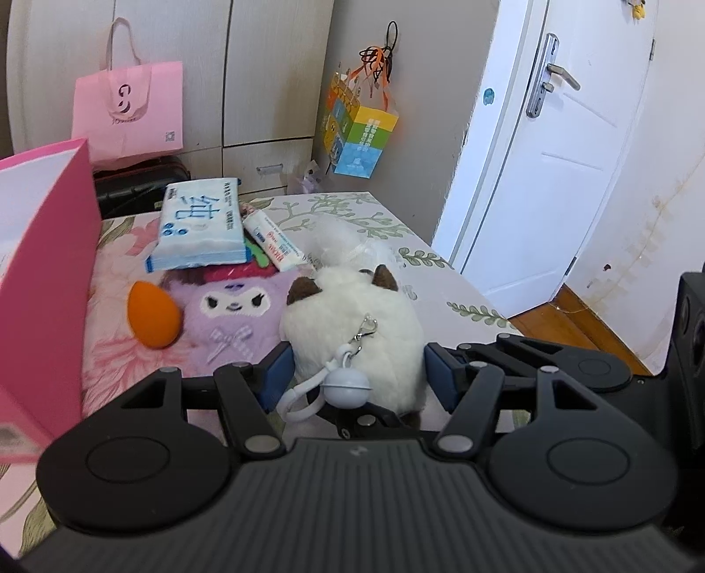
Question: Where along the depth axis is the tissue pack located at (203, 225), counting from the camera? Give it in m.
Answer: 0.244 meters

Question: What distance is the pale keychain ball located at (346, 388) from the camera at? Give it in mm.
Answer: 124 millimeters

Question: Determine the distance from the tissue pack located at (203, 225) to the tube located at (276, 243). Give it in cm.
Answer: 6.3 centimeters

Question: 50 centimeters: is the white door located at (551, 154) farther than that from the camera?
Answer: yep

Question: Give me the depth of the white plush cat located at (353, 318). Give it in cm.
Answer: 14.1 centimeters

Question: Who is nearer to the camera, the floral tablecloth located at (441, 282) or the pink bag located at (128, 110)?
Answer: the floral tablecloth

